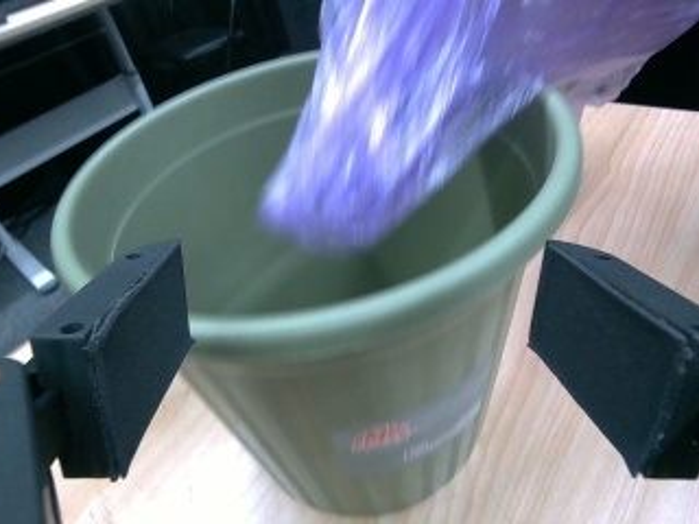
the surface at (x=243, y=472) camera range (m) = 0.303
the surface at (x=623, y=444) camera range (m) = 0.079
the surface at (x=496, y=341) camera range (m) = 0.198
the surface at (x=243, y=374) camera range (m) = 0.150
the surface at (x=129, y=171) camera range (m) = 0.240
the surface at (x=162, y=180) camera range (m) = 0.259
